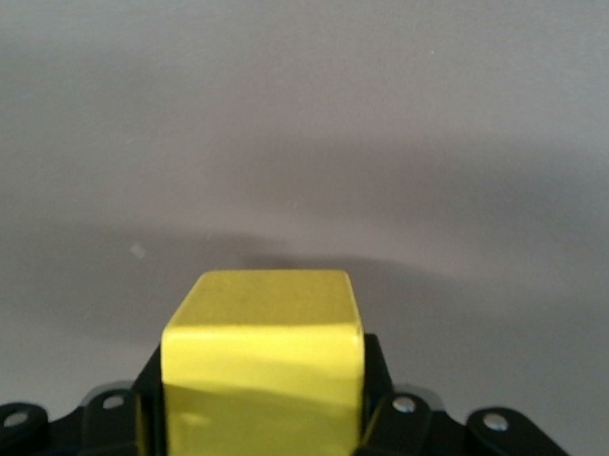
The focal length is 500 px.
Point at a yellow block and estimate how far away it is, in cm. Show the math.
Position in the image: (262, 345)
Endpoints: (163, 378), (361, 378)
Size in pixels = 361 - 163 = 198 px
True size: about 5.0 cm
Distance from the camera = focal length * true size / size in pixels = 500 * 5.0 / 198 = 12.6 cm
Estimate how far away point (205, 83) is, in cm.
18.9
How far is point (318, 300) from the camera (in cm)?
14.8
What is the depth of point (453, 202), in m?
0.199
